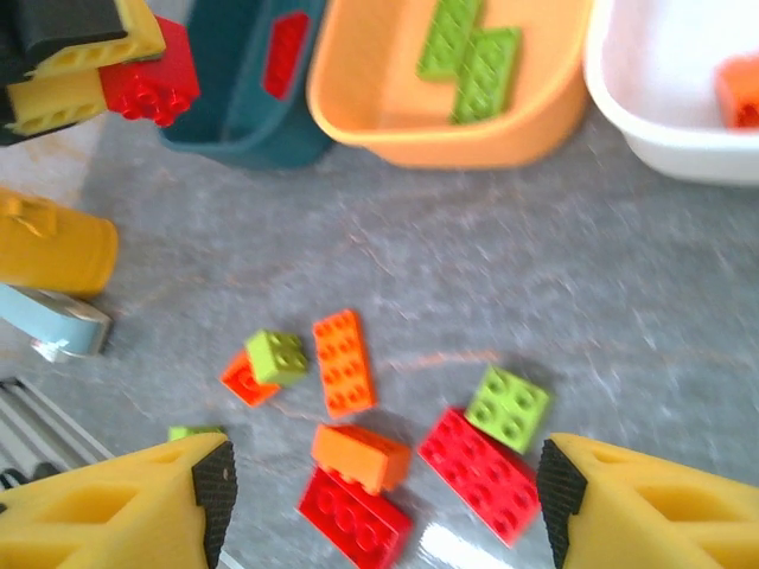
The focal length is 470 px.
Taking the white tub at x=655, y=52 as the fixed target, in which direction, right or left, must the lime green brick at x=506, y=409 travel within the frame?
Right
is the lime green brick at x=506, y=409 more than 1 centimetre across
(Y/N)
Y
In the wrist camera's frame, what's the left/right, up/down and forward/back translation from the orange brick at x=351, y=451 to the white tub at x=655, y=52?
Right: 16.2 centimetres, up: 21.6 centimetres, back: 1.3 centimetres
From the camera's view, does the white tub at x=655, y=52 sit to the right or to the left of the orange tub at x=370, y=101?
Right
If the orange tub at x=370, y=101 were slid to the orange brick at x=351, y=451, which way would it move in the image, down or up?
Down
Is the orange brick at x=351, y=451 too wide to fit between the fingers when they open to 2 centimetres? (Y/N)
Y
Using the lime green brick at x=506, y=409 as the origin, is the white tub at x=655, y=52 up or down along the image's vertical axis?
Up
